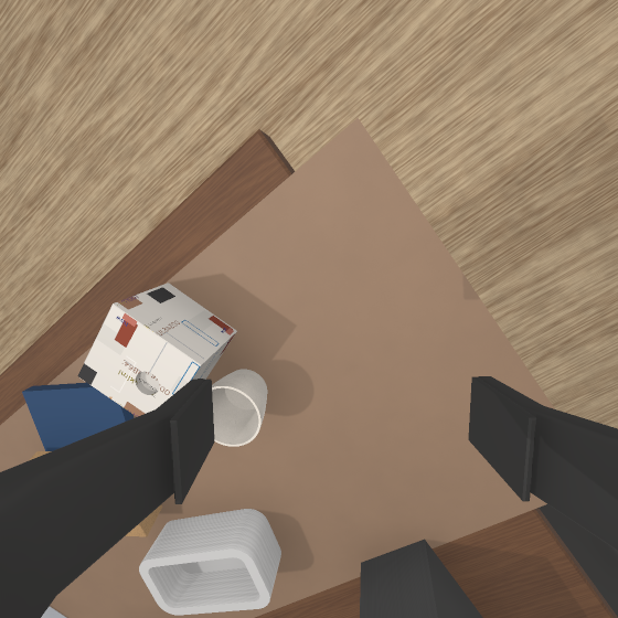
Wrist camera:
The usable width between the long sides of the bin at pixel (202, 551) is 4.7 cm.
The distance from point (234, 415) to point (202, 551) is 11.7 cm.
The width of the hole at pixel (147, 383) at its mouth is 1.6 cm.
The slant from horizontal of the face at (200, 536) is 90°.
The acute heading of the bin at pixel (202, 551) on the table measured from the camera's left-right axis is 20°.
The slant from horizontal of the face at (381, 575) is 90°.
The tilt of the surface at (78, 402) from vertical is 90°.
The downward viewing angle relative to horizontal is 71°.
